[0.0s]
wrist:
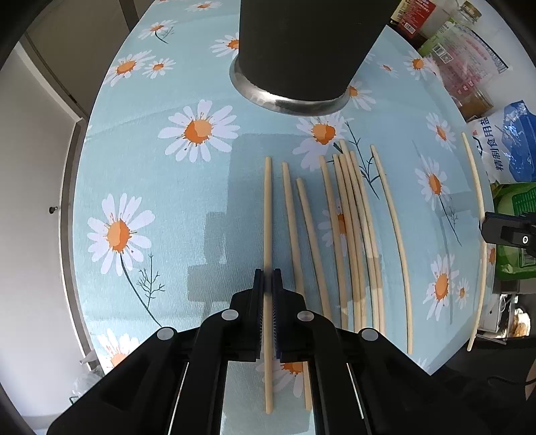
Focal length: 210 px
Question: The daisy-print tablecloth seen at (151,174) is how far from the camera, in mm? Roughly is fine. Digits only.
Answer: 131

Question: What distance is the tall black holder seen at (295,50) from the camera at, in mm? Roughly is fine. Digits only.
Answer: 97

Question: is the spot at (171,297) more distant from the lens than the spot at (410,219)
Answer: no

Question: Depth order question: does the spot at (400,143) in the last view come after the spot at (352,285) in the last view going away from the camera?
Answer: yes

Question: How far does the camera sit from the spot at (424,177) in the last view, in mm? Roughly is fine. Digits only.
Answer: 162

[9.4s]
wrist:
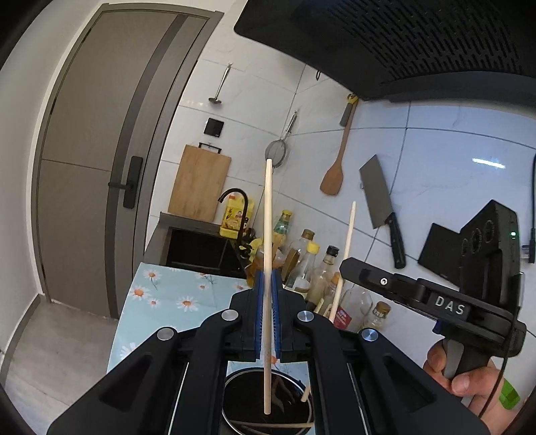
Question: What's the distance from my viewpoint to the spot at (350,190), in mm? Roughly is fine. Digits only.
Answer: 568

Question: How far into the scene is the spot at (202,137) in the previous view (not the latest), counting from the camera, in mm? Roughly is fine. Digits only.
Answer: 140

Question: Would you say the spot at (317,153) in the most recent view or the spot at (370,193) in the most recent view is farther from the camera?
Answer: spot at (317,153) in the most recent view

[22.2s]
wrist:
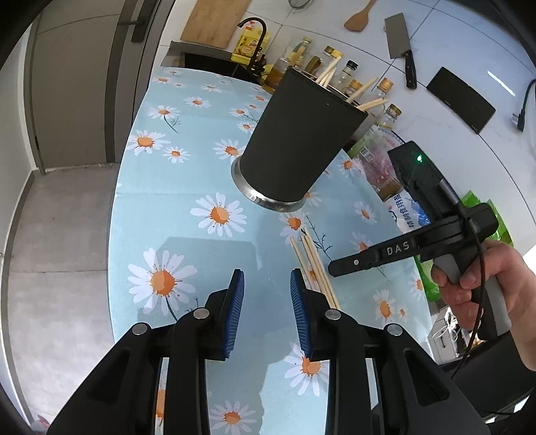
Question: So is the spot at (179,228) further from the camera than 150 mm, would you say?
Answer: yes

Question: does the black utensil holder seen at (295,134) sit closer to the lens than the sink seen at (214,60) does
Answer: yes

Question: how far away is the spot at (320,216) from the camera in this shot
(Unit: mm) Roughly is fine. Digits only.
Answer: 306

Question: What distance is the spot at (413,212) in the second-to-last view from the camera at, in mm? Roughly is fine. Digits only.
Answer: 371

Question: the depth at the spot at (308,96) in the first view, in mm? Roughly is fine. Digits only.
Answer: 141

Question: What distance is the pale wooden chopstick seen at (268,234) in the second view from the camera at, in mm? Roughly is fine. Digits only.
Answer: 132

